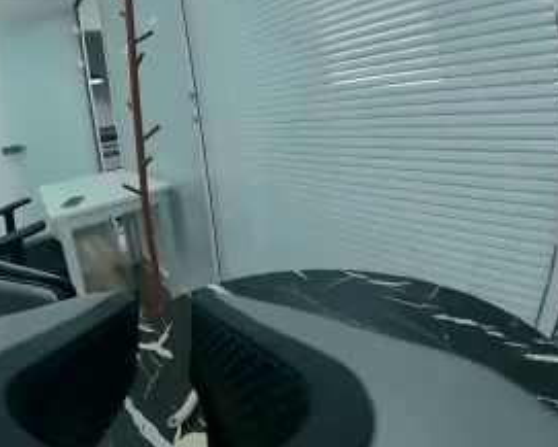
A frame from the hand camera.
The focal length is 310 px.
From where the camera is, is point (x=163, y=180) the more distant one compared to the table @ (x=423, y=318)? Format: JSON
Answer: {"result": true}
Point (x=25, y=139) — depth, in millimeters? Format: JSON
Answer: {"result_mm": 2251}
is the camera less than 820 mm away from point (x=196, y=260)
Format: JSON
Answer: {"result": false}
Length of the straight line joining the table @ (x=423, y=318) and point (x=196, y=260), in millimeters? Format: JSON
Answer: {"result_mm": 1133}
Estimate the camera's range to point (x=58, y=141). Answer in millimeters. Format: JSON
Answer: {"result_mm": 2479}
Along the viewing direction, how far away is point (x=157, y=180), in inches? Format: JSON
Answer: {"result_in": 65.4}
